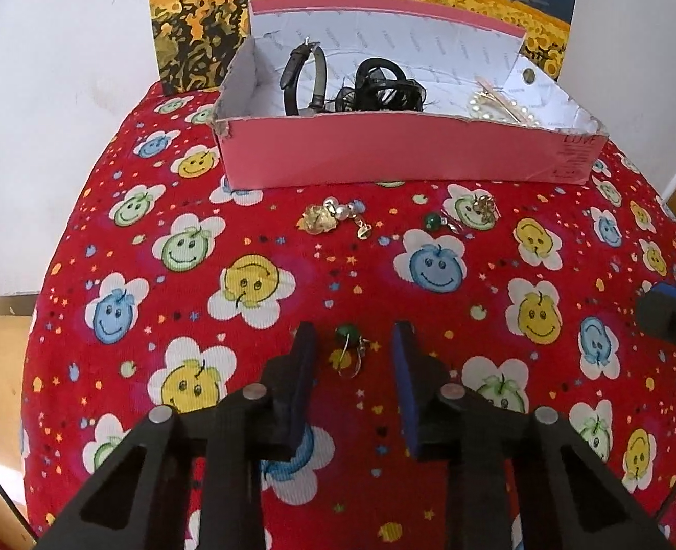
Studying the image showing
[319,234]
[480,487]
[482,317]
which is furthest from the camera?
[319,234]

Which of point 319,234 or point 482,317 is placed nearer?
point 482,317

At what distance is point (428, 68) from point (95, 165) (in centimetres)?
32.6

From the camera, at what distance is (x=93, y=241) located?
0.480ft

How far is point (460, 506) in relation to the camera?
0.045m

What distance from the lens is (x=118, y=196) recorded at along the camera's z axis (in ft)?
0.547

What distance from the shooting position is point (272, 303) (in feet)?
0.439

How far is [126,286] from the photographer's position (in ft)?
0.433

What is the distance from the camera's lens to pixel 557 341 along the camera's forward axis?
4.85 inches

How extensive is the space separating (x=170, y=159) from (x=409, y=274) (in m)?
0.177

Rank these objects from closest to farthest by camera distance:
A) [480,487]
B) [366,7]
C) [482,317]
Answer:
[480,487] < [482,317] < [366,7]

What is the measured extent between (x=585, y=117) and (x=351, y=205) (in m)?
0.222

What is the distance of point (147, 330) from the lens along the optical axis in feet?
0.403

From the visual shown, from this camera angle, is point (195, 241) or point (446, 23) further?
point (446, 23)

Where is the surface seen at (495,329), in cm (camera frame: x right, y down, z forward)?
(7.1, 2.6, 12.8)

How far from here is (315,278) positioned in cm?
14.1

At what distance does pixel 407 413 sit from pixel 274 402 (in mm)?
36

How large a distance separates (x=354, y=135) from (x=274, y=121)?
40mm

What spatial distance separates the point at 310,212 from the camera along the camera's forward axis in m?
0.153

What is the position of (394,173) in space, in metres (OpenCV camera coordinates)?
(0.032, -0.058, 0.172)

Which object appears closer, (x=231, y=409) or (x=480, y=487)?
(x=480, y=487)

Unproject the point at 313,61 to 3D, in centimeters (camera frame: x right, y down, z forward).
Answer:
(-2.5, -19.8, 24.4)

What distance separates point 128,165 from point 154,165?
0.027m
